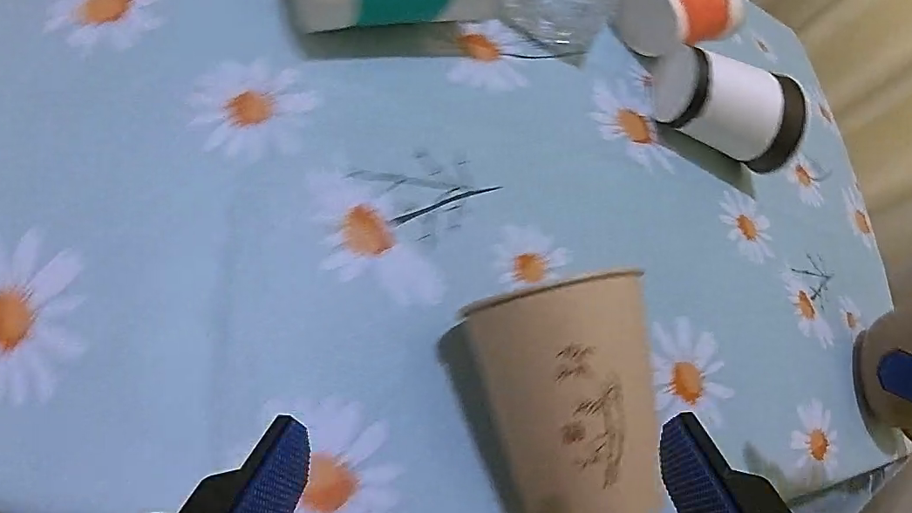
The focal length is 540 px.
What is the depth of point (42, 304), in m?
0.145
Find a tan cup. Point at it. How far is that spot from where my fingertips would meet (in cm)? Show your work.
Where the fingertips would meet: pixel (485, 421), depth ≈ 13.1 cm
Tan cup: pixel (565, 350), depth ≈ 17.2 cm
Forward = object depth - fingertip depth = 17.2 - 13.1 = 4.1 cm
Right of the fingertips ≈ 2.6 cm
Down from the fingertips ≈ -1.2 cm
Distance = √(forward² + right² + down²) = √(4.1² + 2.6² + (-1.2)²) = 5.0 cm
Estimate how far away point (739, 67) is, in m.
0.292
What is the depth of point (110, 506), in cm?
13.6
